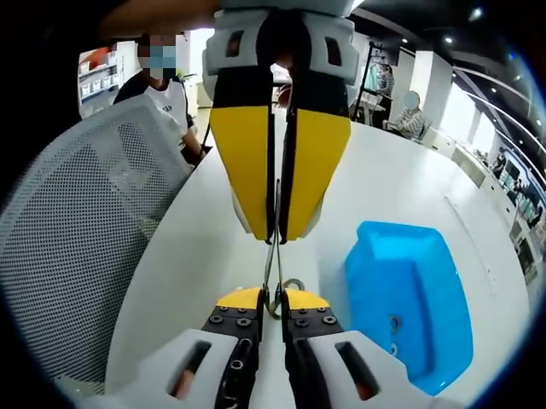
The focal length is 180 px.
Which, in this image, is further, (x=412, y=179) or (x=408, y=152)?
(x=408, y=152)

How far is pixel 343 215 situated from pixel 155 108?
1.025 feet

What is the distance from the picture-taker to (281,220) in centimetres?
6.1

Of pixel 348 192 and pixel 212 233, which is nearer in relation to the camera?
pixel 212 233

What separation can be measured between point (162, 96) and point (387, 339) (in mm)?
850

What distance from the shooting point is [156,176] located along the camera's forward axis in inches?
8.42

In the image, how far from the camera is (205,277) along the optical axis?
14.9 cm

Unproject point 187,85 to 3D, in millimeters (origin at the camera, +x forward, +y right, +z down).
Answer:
(2354, -1536, -2158)

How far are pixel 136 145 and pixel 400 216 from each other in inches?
15.79

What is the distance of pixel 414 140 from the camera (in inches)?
61.54

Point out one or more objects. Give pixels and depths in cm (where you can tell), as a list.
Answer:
- blue container (409, 290): 14.2 cm
- small metal washer (292, 285)

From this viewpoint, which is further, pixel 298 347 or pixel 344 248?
pixel 344 248

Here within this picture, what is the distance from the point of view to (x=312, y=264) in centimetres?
17.0

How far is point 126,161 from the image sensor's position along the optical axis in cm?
16.7

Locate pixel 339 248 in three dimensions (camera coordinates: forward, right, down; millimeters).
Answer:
(187, 72, 44)

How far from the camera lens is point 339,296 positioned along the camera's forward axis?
0.145m

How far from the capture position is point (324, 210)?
229mm

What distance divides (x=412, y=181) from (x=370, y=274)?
0.350 metres
